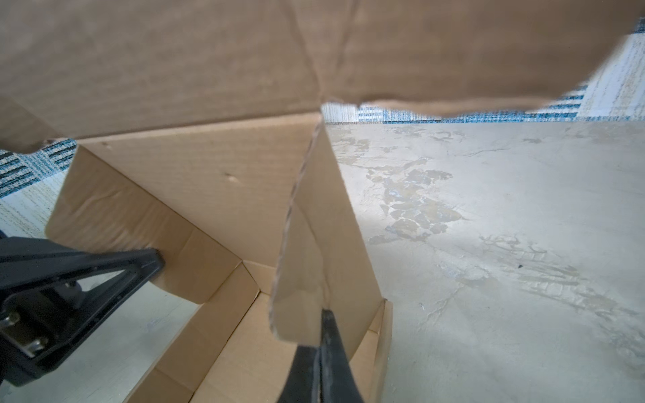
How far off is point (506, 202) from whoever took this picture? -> about 277 mm
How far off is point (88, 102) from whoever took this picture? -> about 75 mm
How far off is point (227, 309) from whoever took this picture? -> about 216 mm
